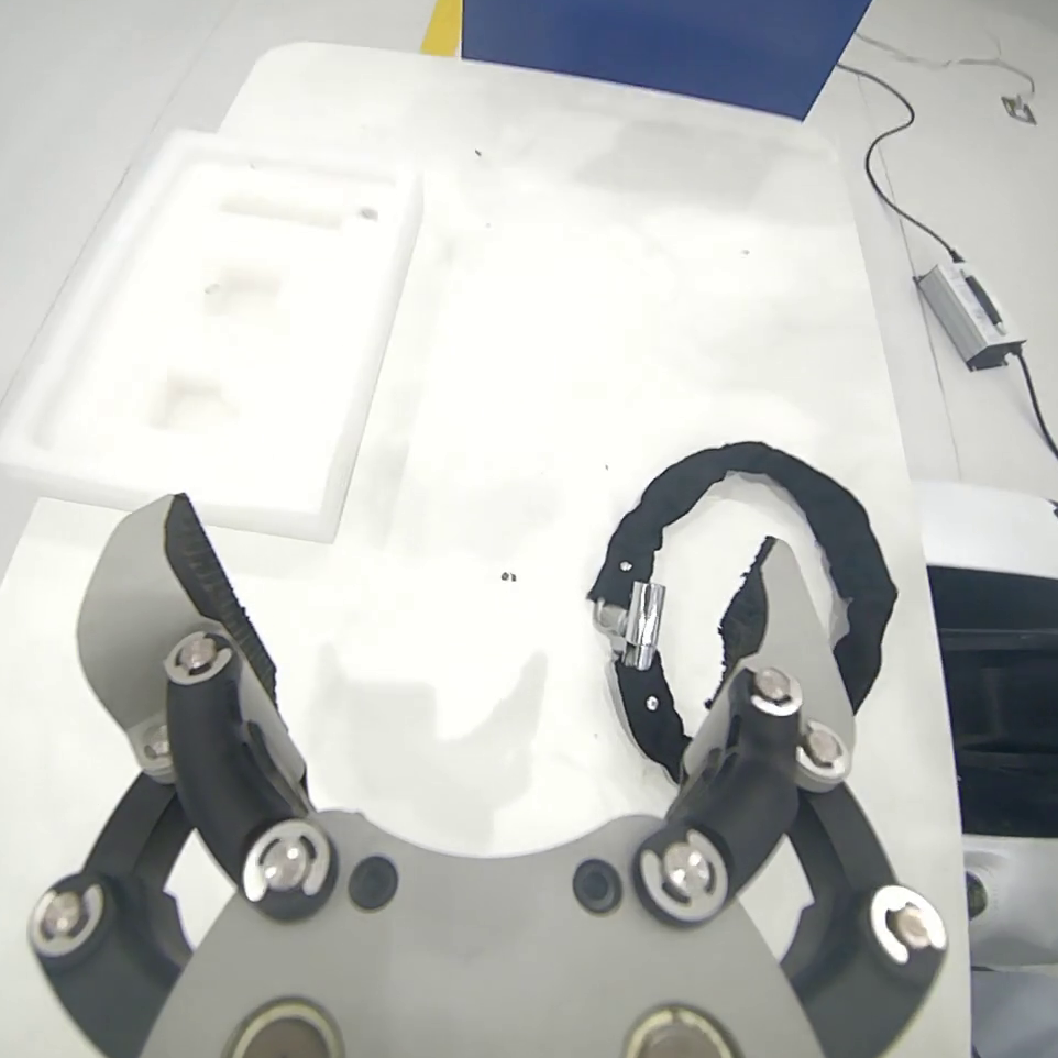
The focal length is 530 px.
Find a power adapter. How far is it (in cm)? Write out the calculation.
Location: (951, 288)
Edge pixels: (932, 268), (1005, 364)
Size in the image = √((1005 − 932)² + (364 − 268)²) = 121 px
Physical size ≈ 29.7 cm
Distance = focal length × physical size ÷ size in the image = 530 × 29.7 ÷ 121 = 130.1 cm
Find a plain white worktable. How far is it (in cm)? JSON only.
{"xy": [638, 280], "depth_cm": 43.0}
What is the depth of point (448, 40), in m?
1.49
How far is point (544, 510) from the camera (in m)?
0.35
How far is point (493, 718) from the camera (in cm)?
29.9
